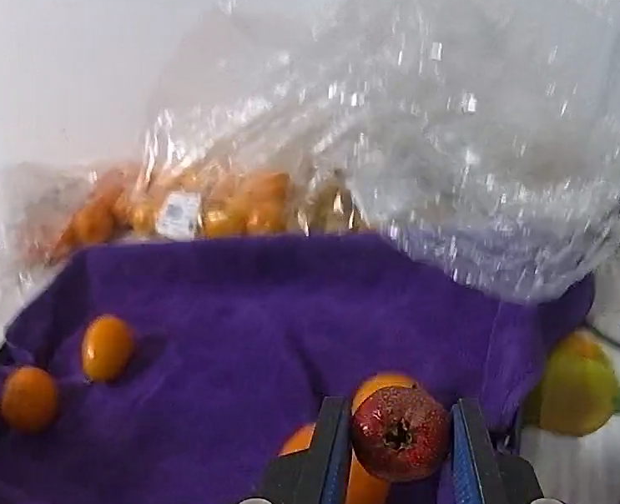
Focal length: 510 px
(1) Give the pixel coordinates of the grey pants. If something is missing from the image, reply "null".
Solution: null
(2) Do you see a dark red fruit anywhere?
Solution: Yes.
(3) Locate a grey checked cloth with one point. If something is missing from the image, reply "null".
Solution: null
